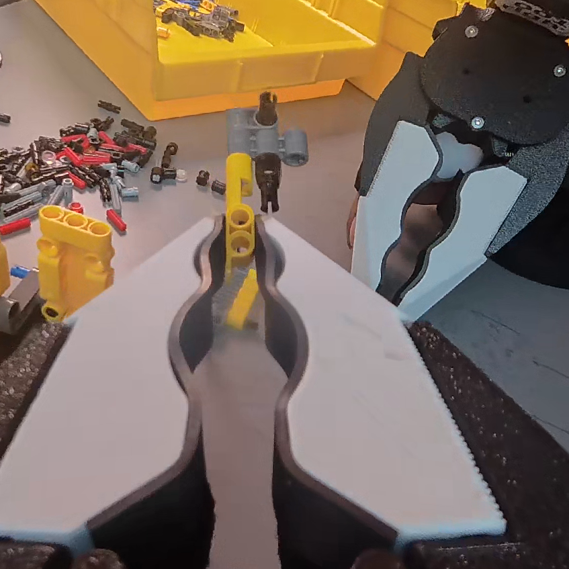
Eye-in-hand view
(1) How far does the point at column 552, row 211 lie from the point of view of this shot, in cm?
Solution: 37.0 centimetres
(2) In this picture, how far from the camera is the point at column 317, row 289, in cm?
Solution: 10.7 centimetres
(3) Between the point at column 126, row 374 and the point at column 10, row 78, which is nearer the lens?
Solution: the point at column 126, row 374
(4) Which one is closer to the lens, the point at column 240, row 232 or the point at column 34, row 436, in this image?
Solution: the point at column 34, row 436
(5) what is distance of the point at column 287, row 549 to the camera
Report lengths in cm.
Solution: 19.1 centimetres
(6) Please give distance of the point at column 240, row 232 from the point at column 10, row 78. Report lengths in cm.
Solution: 32.9 centimetres
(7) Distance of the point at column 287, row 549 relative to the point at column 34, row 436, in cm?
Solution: 14.2 centimetres
